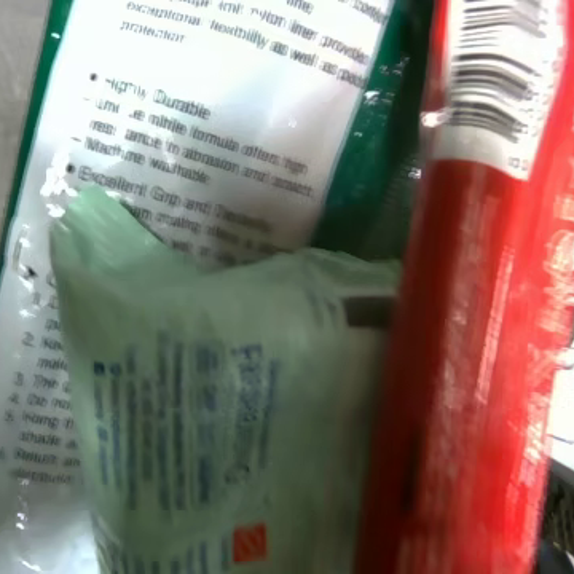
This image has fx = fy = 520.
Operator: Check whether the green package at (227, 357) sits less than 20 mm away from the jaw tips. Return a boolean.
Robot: False
